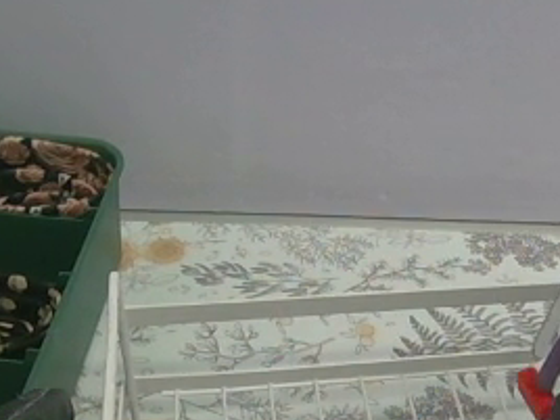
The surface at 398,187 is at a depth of 65.4 cm.
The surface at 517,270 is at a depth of 60.1 cm.
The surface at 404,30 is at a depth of 57.4 cm.
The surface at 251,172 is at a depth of 64.6 cm.
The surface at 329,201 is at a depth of 66.2 cm.
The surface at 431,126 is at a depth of 62.0 cm.
